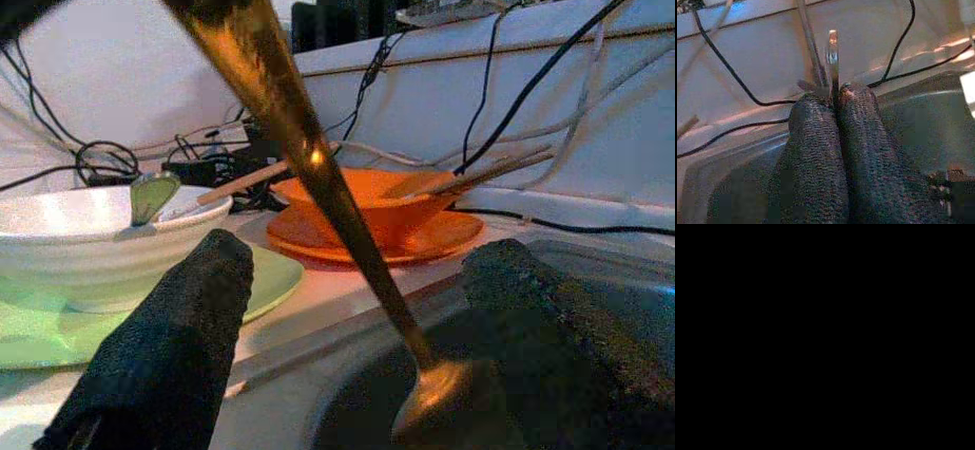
Seen from the camera, point (861, 200) lies at a depth of 2.5 inches.
Measured point to point, point (883, 136) and point (794, 28) are 19.9 inches apart.
In camera coordinates, point (794, 28) has a depth of 21.6 inches.
From where the picture was taken, point (926, 125) is about 21.9 inches away.
A straight line from point (687, 113) to point (713, 123) would be 1.9 inches long.
From where the picture was taken, point (713, 123) is about 21.0 inches away.
